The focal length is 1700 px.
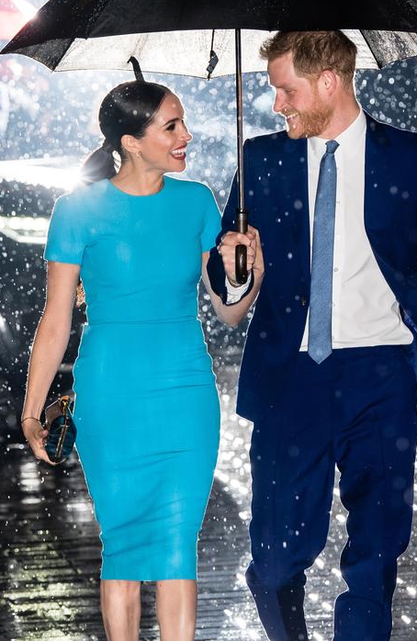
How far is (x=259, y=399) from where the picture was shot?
4.77 metres

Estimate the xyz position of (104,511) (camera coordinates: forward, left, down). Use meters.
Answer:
(4.79, 0.29, 0.54)

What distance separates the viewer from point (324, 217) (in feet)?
15.1

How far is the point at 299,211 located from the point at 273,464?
0.71 metres

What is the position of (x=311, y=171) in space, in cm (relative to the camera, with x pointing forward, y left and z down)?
(470, -29, -41)

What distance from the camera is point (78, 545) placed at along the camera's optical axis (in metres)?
7.94

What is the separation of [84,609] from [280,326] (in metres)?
2.41

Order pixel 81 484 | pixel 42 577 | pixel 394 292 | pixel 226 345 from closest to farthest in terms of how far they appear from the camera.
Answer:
pixel 394 292
pixel 42 577
pixel 81 484
pixel 226 345

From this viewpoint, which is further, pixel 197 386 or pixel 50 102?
pixel 50 102

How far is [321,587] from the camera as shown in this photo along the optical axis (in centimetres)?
711

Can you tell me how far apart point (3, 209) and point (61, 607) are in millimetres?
3818

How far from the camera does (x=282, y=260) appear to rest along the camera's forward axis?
4.69m

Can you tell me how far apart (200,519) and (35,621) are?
188cm

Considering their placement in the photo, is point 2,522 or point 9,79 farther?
point 9,79

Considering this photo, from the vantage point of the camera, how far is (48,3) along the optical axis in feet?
15.5

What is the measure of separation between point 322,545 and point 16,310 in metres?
5.33

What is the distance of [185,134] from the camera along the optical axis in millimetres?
4788

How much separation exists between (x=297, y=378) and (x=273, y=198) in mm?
505

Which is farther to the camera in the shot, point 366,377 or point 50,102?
point 50,102

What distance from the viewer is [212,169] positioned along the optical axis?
836 inches

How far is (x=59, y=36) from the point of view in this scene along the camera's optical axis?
174 inches

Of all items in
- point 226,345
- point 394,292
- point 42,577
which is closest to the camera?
point 394,292

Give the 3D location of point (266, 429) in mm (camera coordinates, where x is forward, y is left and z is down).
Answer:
(4756, -164, 305)
